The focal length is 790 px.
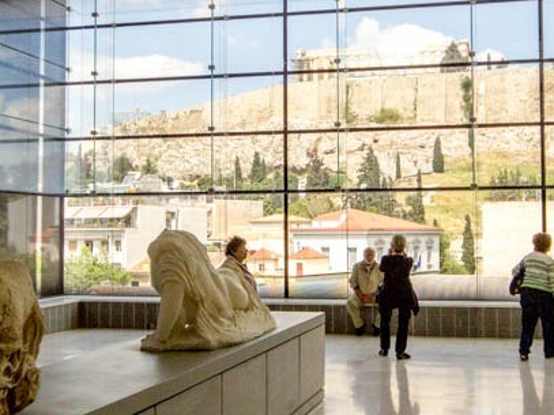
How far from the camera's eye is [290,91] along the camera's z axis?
15.3m

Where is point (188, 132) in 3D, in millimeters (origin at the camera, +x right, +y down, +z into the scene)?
(-1758, -1495, 15853)

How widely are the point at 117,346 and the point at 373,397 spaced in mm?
3321

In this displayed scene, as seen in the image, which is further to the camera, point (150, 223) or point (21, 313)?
point (150, 223)

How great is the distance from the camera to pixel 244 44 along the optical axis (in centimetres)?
1569

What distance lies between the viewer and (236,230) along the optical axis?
1564cm

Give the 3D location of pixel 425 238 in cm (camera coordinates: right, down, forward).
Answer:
(280, 59, 1475)

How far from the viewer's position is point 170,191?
1592 centimetres

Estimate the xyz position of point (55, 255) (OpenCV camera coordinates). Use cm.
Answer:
(-427, 92, 1532)

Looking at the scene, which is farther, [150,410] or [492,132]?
[492,132]

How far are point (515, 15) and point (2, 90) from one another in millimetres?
9201

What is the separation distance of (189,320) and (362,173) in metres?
9.66

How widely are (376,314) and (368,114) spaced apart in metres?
3.82

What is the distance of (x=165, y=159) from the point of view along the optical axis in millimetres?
15881

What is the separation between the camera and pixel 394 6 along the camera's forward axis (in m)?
15.0

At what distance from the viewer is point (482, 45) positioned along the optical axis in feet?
47.9

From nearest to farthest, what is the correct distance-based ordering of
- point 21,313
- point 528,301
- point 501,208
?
point 21,313 < point 528,301 < point 501,208

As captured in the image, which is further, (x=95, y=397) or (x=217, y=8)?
(x=217, y=8)

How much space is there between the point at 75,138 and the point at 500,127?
8.21 m

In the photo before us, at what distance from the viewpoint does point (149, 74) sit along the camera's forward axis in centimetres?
1608

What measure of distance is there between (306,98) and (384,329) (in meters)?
5.62

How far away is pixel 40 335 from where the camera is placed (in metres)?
3.90

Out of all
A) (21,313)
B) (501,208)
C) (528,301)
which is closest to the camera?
(21,313)
